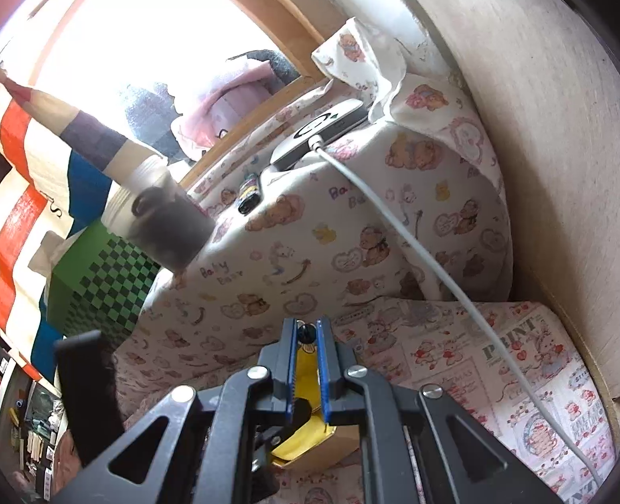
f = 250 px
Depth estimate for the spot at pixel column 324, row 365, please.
roughly 8.1 cm
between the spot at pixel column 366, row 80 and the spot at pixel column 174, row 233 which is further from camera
the spot at pixel column 174, row 233
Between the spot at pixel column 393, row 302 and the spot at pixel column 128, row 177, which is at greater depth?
the spot at pixel column 393, row 302
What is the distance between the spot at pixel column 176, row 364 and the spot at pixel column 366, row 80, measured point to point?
roughly 44.2 cm
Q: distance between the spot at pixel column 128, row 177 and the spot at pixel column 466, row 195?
roughly 30.3 cm
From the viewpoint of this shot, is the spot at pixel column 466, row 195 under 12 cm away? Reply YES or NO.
NO
